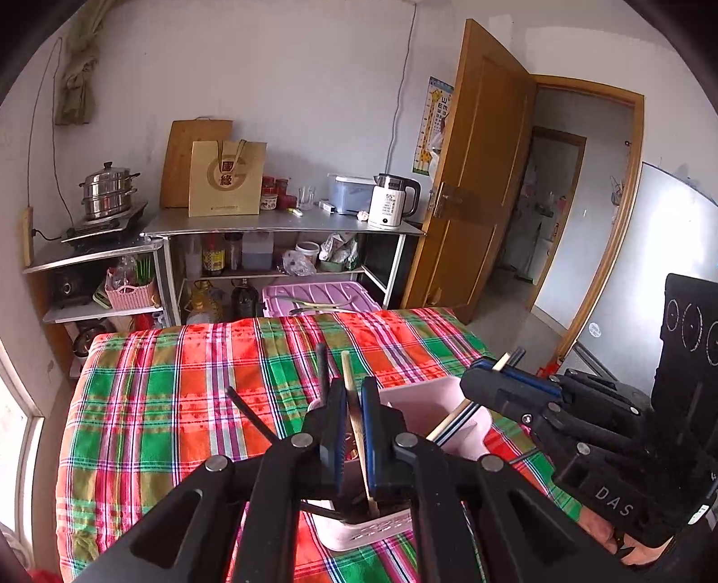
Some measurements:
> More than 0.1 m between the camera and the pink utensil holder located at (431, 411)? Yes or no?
Yes
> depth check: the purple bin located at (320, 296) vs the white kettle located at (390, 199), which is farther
purple bin
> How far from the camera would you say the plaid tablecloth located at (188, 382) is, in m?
0.326
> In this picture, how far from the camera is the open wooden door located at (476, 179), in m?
1.317
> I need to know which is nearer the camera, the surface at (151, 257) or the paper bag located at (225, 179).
surface at (151, 257)
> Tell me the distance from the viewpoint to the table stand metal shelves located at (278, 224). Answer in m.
1.031
